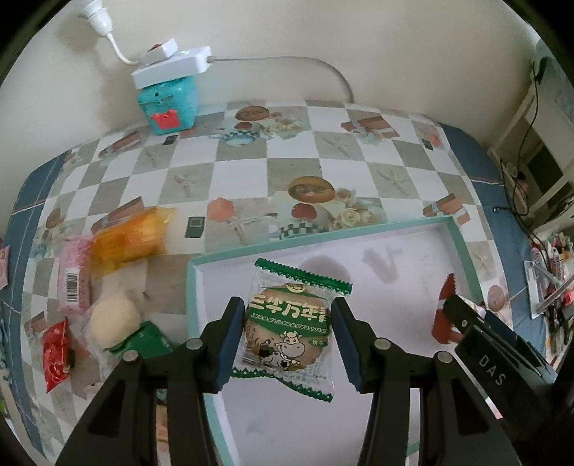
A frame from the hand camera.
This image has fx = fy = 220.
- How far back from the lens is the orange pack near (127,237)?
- Its depth is about 16.6 centimeters.
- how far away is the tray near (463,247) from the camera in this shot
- Its depth is about 19.8 centimeters.
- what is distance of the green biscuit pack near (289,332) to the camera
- Close to 10.7 centimeters.
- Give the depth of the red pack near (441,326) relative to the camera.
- Roughly 15.0 centimeters.
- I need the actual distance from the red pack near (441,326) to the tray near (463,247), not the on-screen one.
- Straight line: 11.1 centimeters.
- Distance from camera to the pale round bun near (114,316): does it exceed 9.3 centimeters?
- Yes.
